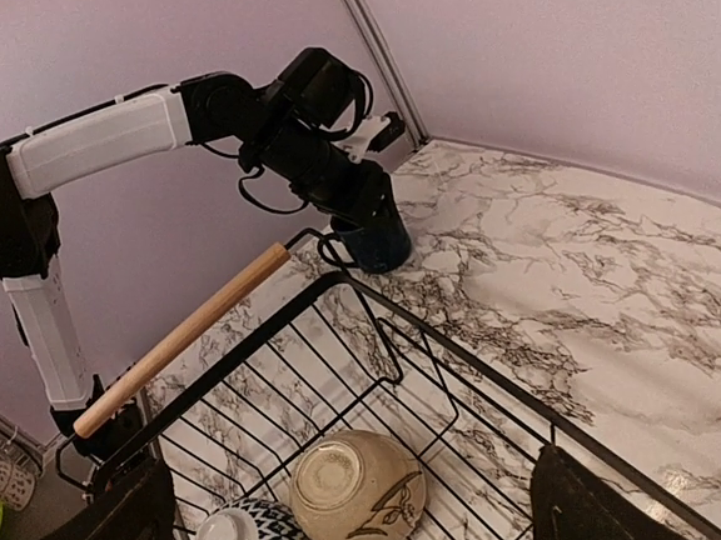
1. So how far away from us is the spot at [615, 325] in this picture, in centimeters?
about 37.2 cm
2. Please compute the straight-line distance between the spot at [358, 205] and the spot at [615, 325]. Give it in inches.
about 11.6 in
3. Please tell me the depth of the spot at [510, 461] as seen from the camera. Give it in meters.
about 0.332 m
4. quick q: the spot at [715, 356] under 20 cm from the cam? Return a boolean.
false
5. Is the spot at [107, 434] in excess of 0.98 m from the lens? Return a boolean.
false
